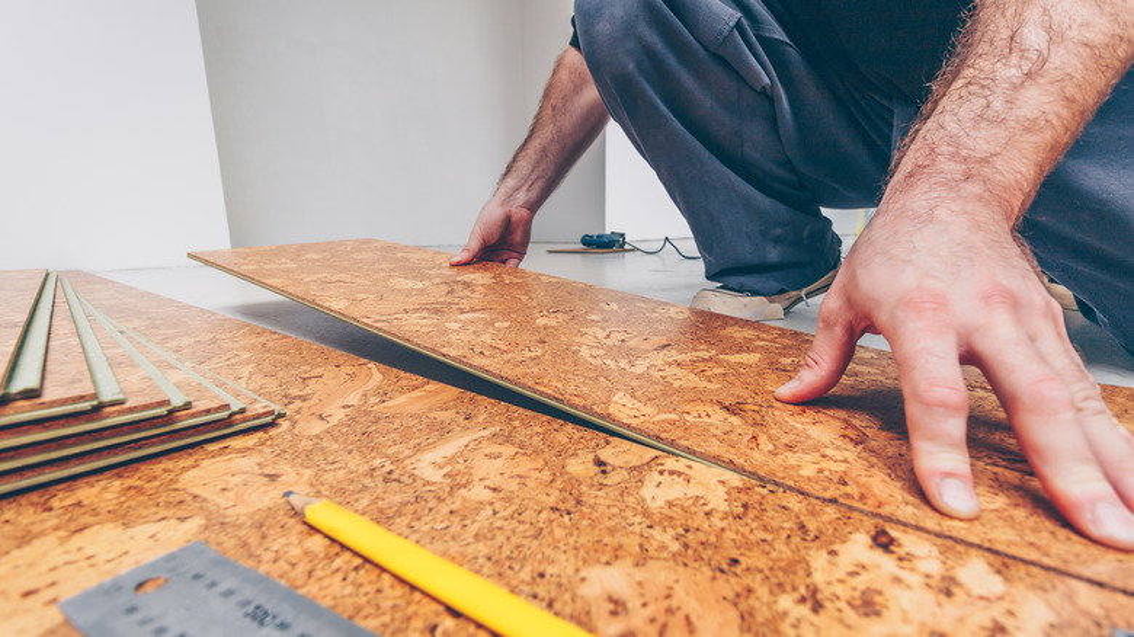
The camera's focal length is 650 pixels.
How much more remote from the camera is the shoe at [755, 303] than pixel [64, 469]? Measure in mm. Just the number.
543
camera to pixel [685, 149] distance pls
Measure in mm. Just the number.
1009
How far away from the viewer does pixel [791, 153] sit? Measure in mm. Just the number.
994
how far between pixel [1088, 458] and the shoe at [755, 303]
Measure in mm. Just the number.
608
Camera distance of pixel [1088, 458]? Measure in mm. Just the number.
416
